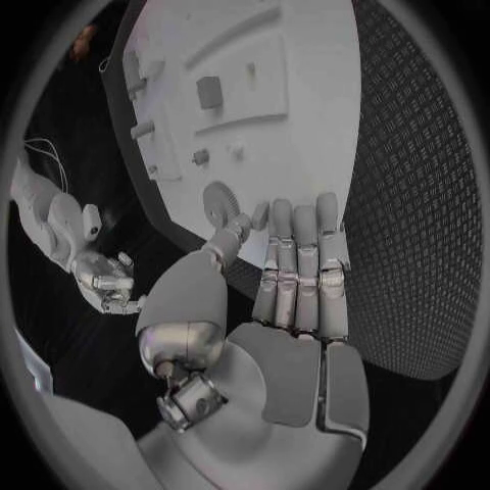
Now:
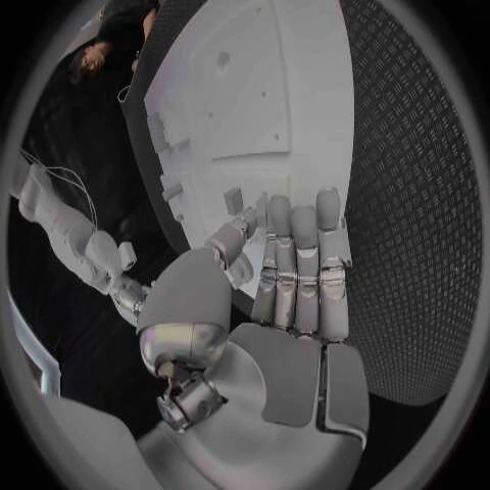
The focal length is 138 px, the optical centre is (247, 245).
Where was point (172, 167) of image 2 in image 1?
[144, 109]
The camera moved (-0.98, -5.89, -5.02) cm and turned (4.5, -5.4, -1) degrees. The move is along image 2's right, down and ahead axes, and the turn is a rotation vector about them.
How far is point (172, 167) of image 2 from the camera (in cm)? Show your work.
In image 1: (144, 109)
Lens distortion: too large to triangulate
Depth by eye ≈ 24.5 cm
